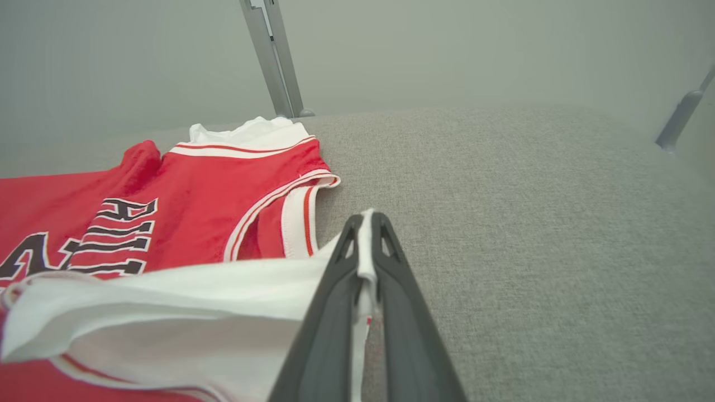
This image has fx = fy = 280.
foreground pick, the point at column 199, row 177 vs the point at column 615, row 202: point at column 615, row 202
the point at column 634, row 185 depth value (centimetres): 22.1
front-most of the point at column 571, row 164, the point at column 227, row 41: point at column 571, row 164
